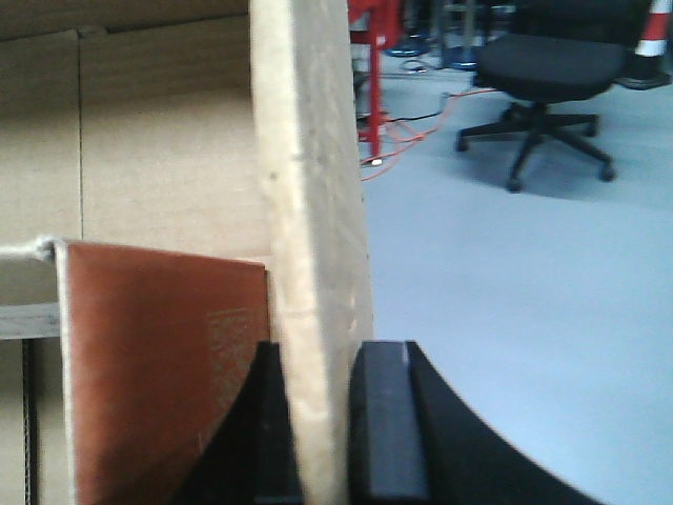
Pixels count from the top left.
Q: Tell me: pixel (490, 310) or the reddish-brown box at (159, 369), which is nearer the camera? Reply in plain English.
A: The reddish-brown box at (159, 369), I think.
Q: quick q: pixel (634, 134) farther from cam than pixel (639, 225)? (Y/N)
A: Y
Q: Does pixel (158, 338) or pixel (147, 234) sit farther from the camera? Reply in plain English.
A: Looks like pixel (147, 234).
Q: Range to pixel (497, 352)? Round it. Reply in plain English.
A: Depth: 1.5 metres.
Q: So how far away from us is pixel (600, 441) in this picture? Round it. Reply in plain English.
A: That's 1.3 metres.
